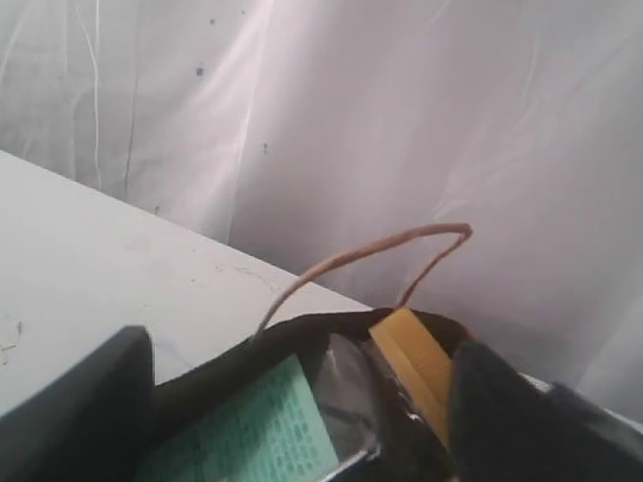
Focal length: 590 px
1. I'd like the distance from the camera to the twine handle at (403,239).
742 mm
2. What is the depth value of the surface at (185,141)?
825 mm
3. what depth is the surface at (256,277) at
672 mm
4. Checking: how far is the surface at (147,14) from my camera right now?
748 mm
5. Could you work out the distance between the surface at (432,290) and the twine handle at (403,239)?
81 mm
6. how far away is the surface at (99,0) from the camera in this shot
759 mm
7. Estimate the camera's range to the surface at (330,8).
650 mm
